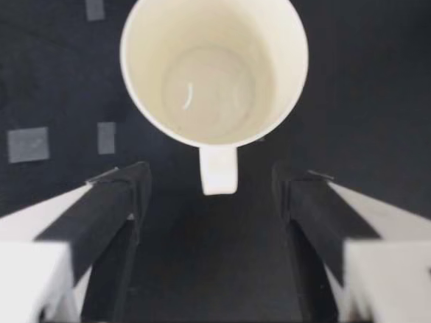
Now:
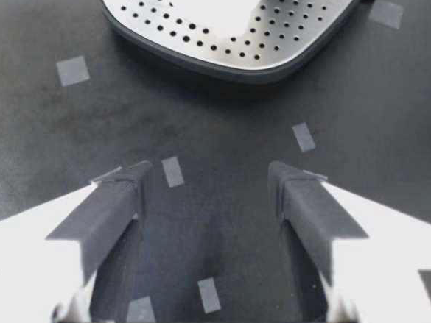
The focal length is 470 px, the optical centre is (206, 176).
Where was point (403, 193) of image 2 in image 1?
[328, 75]
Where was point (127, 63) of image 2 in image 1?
out of view
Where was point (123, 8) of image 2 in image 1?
out of view
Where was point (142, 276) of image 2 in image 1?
[42, 106]
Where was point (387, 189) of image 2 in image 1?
[313, 68]
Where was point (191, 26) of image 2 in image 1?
out of view
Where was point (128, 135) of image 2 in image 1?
out of view
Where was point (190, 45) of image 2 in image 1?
out of view
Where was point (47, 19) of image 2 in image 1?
out of view
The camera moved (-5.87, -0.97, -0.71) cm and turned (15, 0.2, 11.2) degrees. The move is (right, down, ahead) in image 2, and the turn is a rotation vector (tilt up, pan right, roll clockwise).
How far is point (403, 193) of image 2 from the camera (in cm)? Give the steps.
Same point in image 1: (328, 75)
Lens distortion: small
With the camera's turn undone = (328, 75) rotated by (-15, -0.2, -11.2) degrees = (313, 178)
Shift in x = 313 − 403 = -90 px
Pixels from centre = 313 − 206 = 107 px
Depth = (focal length × move right − pixels from centre × move ahead) ÷ shift = (470 × (-5.87) − 107 × (-0.71)) ÷ (-90) = (-2758.9 − (-75.97)) ÷ (-90) = -2682.93 ÷ (-90) = 29.8 cm
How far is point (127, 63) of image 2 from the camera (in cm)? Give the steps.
Same point in image 1: out of view, so can't triangulate
Estimated depth ≈ 32.3 cm
